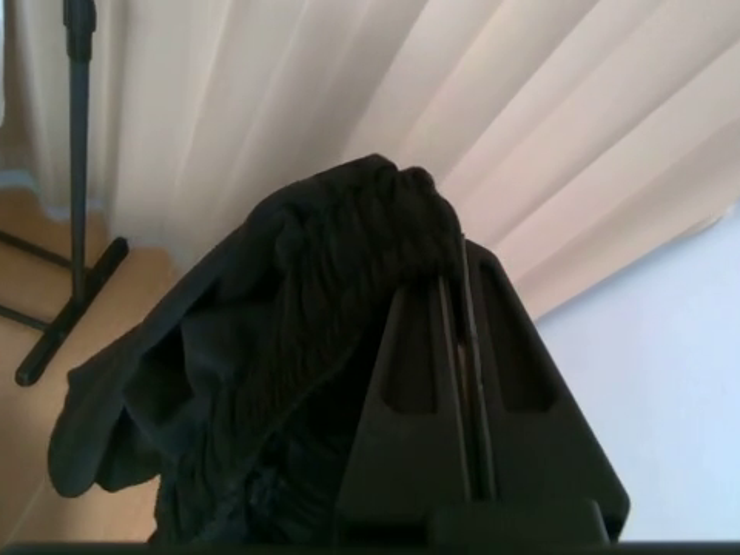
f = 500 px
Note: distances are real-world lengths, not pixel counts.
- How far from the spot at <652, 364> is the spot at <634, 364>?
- ~4.0 cm
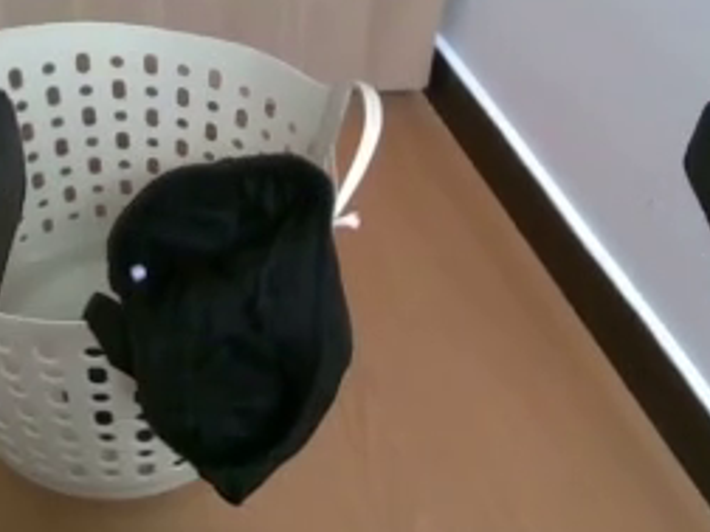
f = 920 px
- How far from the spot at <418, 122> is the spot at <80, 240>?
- ~54.4 cm
